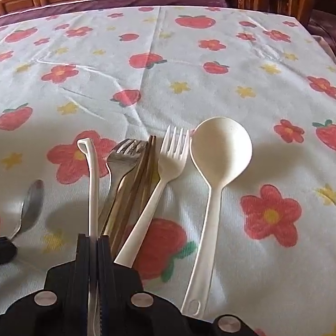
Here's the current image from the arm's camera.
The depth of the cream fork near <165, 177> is 238 millimetres.
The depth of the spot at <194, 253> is 195 millimetres.
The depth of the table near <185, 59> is 379 millimetres.
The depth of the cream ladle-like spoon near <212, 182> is 231 millimetres.
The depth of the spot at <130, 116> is 295 millimetres.
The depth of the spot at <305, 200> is 224 millimetres.
